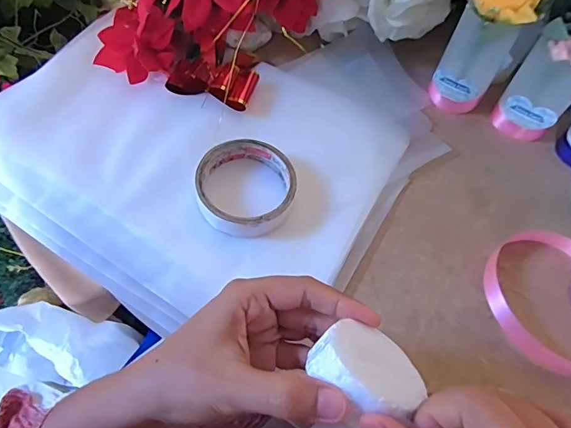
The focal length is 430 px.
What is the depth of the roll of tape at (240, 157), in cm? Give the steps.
Endpoints: (195, 187), (297, 187)
Real size ≈ 8.9 cm
Apparent size = 297 - 195 = 102 px
Distance from the camera = focal length * real size / apparent size = 430 * 8.9 / 102 = 37.5 cm
